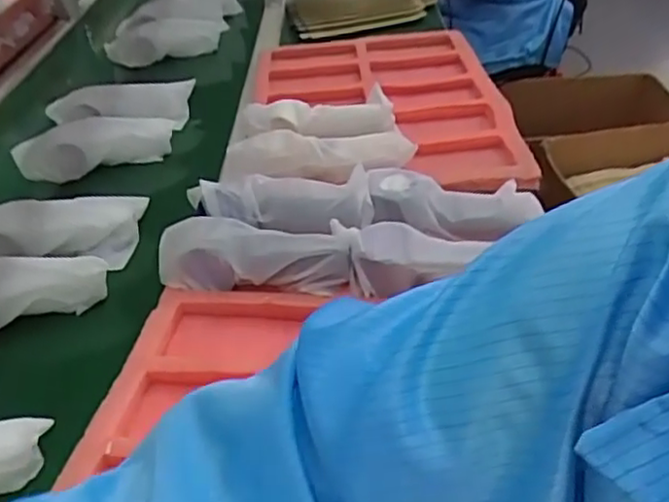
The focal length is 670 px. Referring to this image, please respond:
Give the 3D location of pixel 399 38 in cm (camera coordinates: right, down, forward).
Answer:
(10.5, -34.6, 109.5)

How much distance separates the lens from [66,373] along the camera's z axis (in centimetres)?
66.8

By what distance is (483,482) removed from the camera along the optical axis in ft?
0.854

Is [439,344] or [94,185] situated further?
[94,185]

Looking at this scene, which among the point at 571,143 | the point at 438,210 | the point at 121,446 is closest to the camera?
the point at 121,446

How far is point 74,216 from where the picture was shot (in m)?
0.681

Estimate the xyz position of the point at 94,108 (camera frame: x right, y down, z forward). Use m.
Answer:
(-0.324, -0.193, 0.897)

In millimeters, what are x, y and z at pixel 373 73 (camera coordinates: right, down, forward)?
(59, -267, 1009)

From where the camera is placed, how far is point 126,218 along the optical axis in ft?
2.318

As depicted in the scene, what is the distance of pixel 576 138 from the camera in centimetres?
127.5

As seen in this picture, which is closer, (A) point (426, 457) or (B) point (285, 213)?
(A) point (426, 457)

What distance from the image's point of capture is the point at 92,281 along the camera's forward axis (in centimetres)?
62.4

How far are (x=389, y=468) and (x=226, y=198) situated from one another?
403 millimetres

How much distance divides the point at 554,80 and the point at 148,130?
1.101 meters

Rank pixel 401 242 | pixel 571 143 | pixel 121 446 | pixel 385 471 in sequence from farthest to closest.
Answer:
1. pixel 571 143
2. pixel 401 242
3. pixel 121 446
4. pixel 385 471

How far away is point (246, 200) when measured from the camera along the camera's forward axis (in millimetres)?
639

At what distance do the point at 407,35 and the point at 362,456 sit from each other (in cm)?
96.3

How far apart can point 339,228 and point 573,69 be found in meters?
1.318

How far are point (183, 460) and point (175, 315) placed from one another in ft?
0.928

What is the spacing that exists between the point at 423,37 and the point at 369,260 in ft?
2.214

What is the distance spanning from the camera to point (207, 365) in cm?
54.1

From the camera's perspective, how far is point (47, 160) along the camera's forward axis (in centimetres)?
81.8

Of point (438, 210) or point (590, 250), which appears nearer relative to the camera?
point (590, 250)
